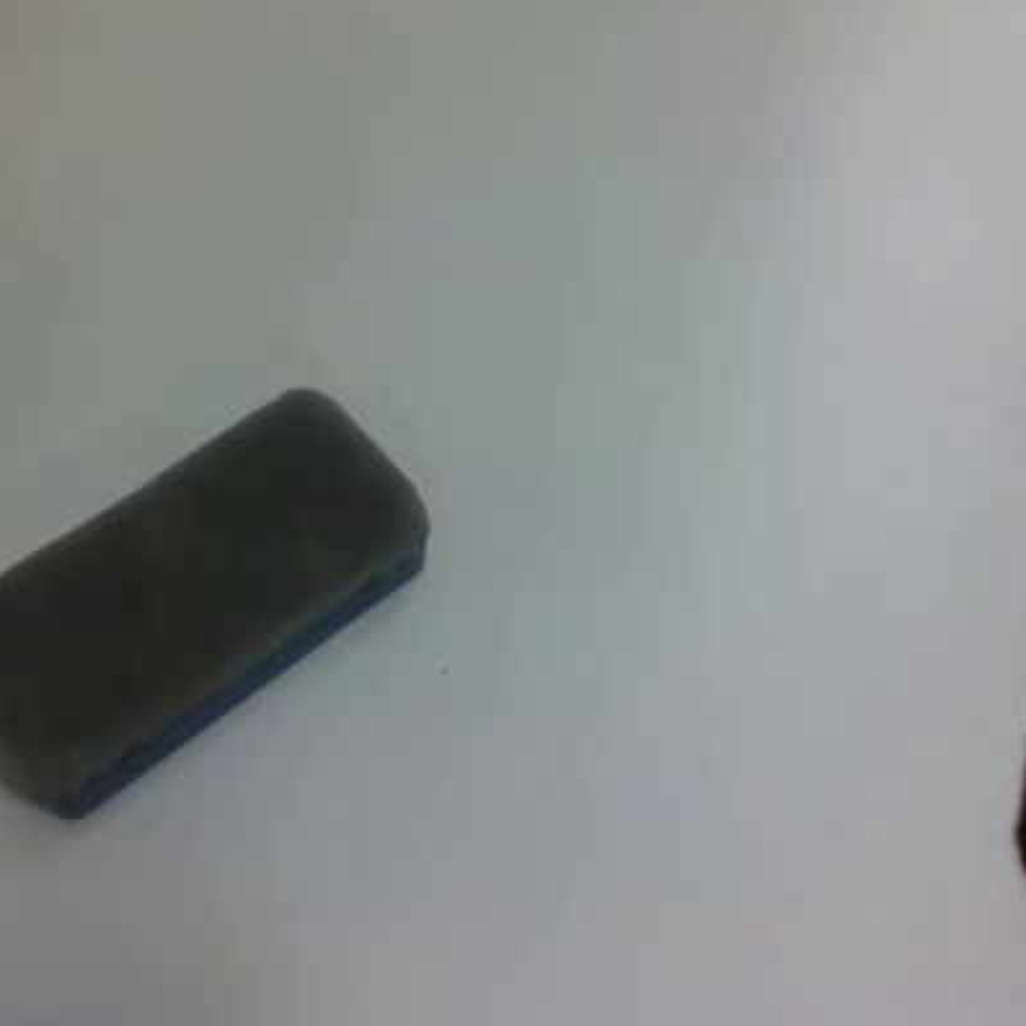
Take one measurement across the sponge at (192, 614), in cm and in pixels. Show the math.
Physical size: about 4.6 cm
Endpoints: (114, 507), (250, 693)
Size in pixels = sqrt((250 - 114)^2 + (693 - 507)^2) = 230 px
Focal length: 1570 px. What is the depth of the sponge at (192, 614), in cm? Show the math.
Depth = focal length * physical size / size in pixels = 1570 * 4.6 / 230 = 31.4 cm
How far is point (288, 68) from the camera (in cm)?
39.5
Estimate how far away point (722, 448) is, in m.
0.362
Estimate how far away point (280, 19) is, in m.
0.401
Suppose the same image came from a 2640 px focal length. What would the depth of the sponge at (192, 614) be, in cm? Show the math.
Depth = focal length * physical size / size in pixels = 2640 * 4.6 / 230 = 52.8 cm
